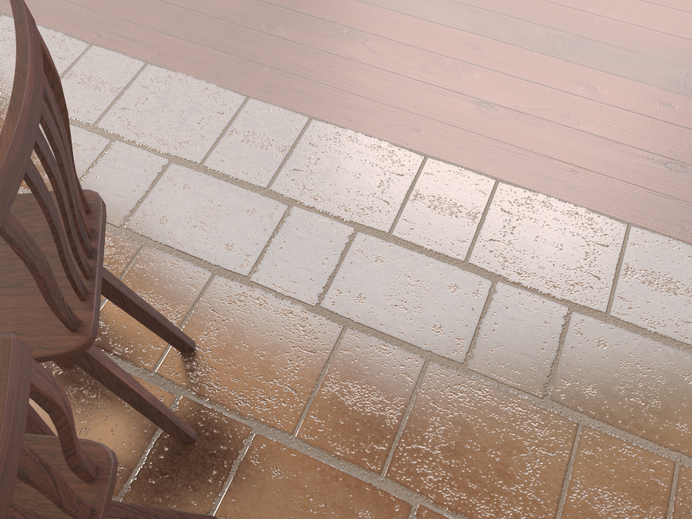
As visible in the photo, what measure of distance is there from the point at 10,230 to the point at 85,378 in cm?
134

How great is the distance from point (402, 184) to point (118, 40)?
152cm

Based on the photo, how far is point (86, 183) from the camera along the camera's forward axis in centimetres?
237

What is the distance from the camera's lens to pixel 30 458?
25.9 inches

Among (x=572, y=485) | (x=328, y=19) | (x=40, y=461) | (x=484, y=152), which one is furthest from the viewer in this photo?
(x=328, y=19)

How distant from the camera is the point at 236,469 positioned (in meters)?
1.84

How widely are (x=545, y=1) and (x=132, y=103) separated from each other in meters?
2.01

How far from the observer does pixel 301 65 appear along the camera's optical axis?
2698 mm

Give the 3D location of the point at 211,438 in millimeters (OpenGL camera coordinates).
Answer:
(-423, -564, -1882)

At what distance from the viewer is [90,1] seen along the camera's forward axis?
291 centimetres

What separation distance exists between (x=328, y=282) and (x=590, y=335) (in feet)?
3.04

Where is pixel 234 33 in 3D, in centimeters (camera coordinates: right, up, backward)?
(-52, 106, -280)

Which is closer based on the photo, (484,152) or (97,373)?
(97,373)

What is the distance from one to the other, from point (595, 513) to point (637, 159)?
1.41 metres

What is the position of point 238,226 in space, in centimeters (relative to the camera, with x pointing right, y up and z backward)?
(-41, 12, -227)

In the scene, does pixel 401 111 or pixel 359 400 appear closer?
pixel 359 400

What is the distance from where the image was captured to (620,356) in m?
2.02

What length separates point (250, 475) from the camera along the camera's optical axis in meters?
1.83

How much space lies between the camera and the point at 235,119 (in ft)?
8.32

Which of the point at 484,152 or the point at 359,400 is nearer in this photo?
the point at 359,400

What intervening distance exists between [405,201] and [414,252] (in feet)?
0.76

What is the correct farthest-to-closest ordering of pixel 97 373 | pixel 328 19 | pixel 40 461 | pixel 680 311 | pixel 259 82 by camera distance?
pixel 328 19
pixel 259 82
pixel 680 311
pixel 97 373
pixel 40 461

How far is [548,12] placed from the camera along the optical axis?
2879 millimetres
